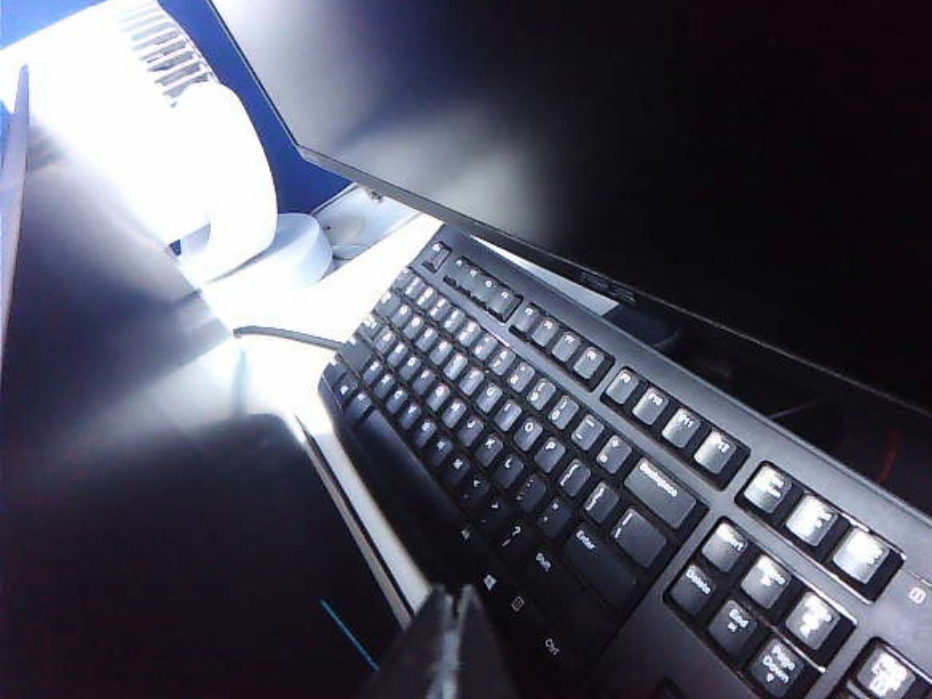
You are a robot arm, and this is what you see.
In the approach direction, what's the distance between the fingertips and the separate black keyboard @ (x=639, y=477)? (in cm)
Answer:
17 centimeters
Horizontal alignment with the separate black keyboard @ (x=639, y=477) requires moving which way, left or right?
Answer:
right
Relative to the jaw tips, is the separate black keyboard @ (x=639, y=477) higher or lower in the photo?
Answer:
higher
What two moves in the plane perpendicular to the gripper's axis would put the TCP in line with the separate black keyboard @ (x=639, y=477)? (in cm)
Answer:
right by 6 centimeters and down by 14 centimeters
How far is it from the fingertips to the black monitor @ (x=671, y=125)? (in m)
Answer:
0.13 meters
